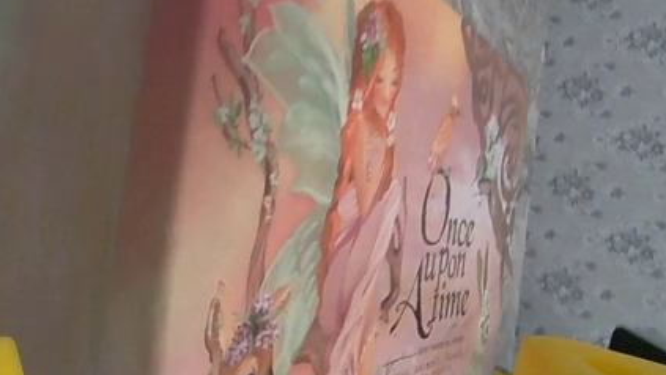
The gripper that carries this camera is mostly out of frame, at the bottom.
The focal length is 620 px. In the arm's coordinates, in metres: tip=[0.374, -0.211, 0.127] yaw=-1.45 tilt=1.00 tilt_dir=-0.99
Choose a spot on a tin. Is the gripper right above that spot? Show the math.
Tin: at (266, 202)
Where the gripper would land: (106, 321)
Gap right in the picture ~ 0.034 m
Gap up in the picture ~ 0.019 m
Picture right, in the arm's axes = (cos(yaw), sin(yaw)) = (cos(-1.45), sin(-1.45)) = (0.121, -0.993)
Picture up, in the arm's axes = (-sin(yaw), cos(yaw)) = (0.993, 0.121)
Move = gap right * picture right + gap up * picture up = 0.034 * (0.121, -0.993) + 0.019 * (0.993, 0.121) = (0.023, -0.031) m
Target = tip + move = (0.374, -0.211) + (0.023, -0.031) = (0.397, -0.242) m
Length of the move = sqrt(0.023**2 + (-0.031)**2) = 0.039 m
Lined up (within 0.02 m)? 0.039 >= 0.02, so no
